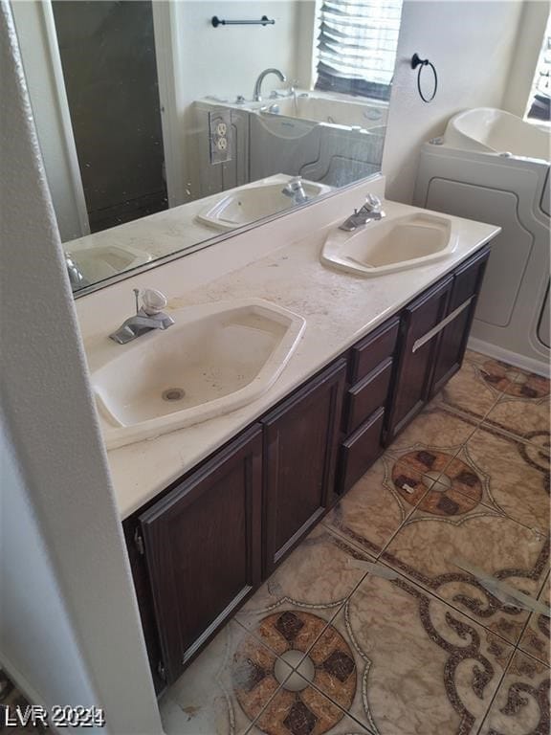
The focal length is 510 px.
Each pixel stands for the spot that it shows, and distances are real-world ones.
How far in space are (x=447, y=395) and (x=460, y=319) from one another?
1.56 feet

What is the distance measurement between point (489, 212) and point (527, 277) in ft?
1.18

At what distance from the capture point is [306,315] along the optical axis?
1.44 m

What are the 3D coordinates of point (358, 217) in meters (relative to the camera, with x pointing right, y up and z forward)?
(0.32, 0.58, 2.00)

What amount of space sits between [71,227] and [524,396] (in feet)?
7.09

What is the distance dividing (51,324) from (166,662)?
0.90m

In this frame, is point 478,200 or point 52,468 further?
point 478,200

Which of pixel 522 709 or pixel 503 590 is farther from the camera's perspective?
pixel 503 590

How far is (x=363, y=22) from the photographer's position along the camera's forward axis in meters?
1.94

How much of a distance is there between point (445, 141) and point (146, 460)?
7.60 feet

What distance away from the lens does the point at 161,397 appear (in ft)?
4.20

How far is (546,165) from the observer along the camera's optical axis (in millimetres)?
2236

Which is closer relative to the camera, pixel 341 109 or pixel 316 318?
pixel 316 318

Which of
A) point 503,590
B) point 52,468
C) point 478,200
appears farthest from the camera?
point 478,200

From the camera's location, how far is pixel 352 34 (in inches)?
76.0

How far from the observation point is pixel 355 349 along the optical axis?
4.58ft

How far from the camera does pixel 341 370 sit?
1.35m

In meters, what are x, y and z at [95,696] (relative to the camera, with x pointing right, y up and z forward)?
(-0.33, -0.60, 0.94)

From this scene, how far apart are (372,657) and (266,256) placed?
4.16 ft

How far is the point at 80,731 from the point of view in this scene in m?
1.10

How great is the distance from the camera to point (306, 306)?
1485 mm

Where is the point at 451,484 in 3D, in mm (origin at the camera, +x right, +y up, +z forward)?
(677, -450, 1974)

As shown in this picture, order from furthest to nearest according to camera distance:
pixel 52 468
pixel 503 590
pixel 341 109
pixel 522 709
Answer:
pixel 341 109, pixel 503 590, pixel 522 709, pixel 52 468
